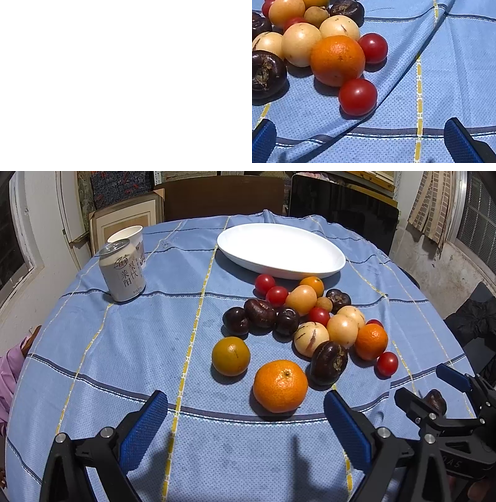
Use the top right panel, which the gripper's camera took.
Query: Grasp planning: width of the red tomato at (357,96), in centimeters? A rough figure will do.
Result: about 3 centimetres
